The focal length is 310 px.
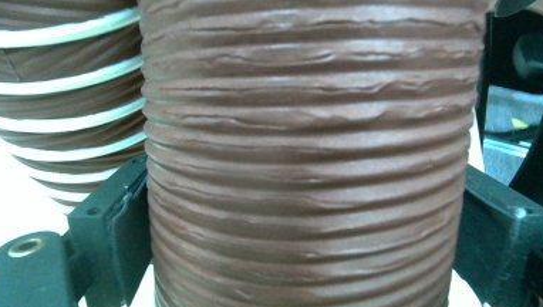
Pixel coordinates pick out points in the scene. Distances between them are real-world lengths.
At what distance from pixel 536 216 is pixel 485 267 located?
0.051 ft

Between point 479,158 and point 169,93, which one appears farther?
point 479,158

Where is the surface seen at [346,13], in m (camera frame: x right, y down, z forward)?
(0.012, -0.022, 0.049)

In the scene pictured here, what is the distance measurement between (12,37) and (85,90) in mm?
22

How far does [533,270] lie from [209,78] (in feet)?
0.238

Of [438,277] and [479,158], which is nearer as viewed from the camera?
[438,277]

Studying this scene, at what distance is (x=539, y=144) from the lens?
380 millimetres

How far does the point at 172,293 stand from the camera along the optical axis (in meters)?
0.067

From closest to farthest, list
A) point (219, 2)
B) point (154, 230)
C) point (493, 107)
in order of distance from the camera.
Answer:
point (219, 2) < point (154, 230) < point (493, 107)

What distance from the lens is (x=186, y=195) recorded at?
61 millimetres

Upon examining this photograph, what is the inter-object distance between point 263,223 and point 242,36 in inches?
1.28

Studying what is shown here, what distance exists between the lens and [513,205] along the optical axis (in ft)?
0.209

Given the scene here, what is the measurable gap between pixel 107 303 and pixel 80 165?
64 millimetres

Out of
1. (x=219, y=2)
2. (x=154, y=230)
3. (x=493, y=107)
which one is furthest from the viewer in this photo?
(x=493, y=107)

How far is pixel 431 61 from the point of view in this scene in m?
0.055

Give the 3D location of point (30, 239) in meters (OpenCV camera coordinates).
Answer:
(-0.049, 0.018, 0.062)

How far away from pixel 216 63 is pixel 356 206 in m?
0.035

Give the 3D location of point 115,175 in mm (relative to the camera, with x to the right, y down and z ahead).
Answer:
(-41, 6, 81)

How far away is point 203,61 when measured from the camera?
0.178 feet

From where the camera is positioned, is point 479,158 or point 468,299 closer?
point 468,299

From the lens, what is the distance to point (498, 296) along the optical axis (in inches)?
2.62

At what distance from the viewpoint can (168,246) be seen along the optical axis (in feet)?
0.217

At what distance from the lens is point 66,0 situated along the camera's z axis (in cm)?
7.5
